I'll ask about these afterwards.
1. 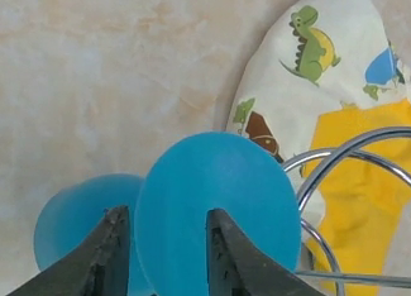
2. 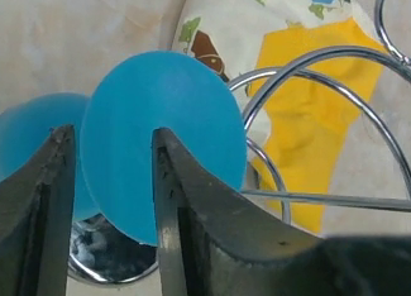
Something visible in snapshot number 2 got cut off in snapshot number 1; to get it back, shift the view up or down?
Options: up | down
down
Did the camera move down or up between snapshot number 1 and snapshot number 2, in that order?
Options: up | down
down
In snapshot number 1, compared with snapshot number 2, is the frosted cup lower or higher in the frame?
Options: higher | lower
lower
